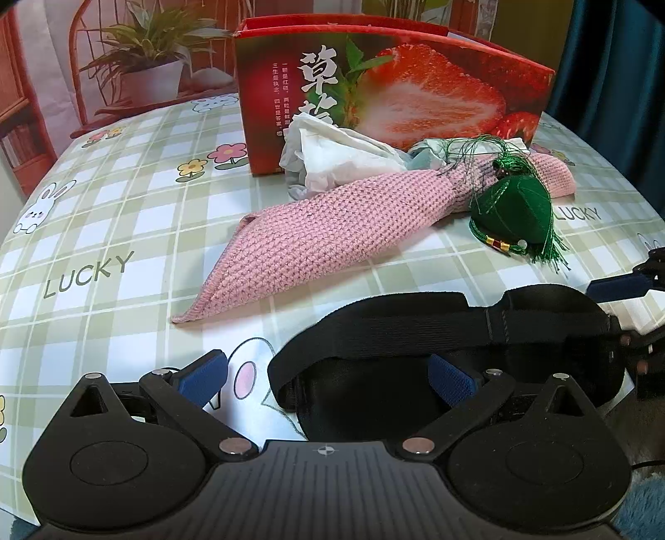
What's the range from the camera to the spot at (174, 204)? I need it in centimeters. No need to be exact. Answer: Approximately 22 cm
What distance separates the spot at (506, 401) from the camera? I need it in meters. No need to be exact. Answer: Approximately 0.07 m
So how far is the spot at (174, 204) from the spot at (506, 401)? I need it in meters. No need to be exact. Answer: Approximately 0.25 m
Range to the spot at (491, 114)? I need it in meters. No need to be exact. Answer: Approximately 0.23 m
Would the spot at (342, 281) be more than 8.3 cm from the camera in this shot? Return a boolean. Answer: True
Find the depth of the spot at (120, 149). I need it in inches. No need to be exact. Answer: Approximately 12 in
